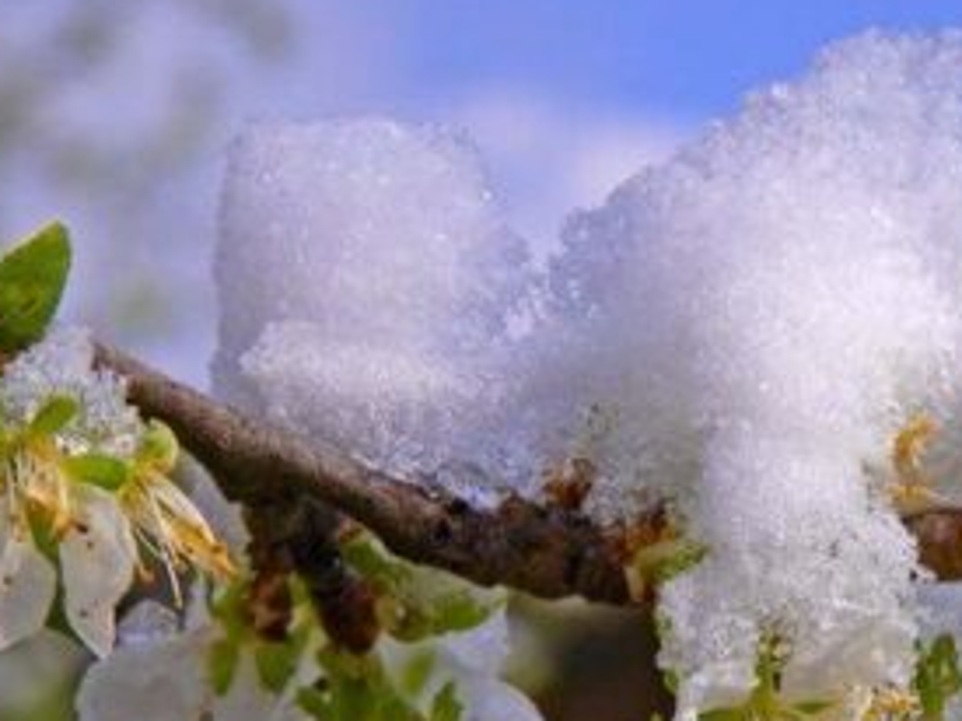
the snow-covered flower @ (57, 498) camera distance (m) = 0.39
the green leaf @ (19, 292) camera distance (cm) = 40
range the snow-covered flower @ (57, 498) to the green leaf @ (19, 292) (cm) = 2
